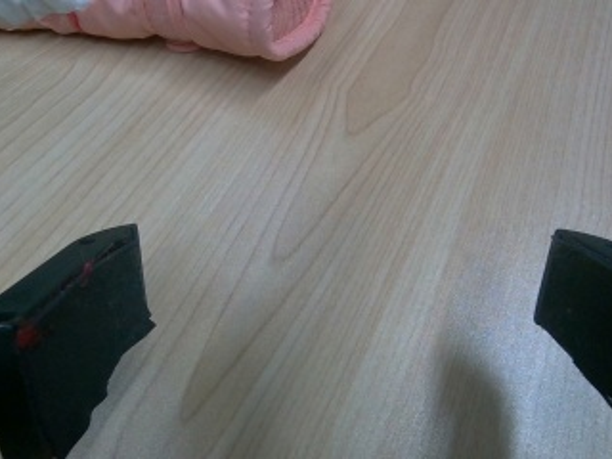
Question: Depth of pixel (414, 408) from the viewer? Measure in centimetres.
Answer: 10.5cm

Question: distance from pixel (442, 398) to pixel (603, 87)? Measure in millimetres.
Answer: 145mm

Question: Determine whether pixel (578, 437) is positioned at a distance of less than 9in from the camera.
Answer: yes

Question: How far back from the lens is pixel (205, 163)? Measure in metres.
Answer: 0.151m

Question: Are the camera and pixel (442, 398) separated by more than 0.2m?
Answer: no

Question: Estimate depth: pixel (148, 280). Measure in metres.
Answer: 0.127m

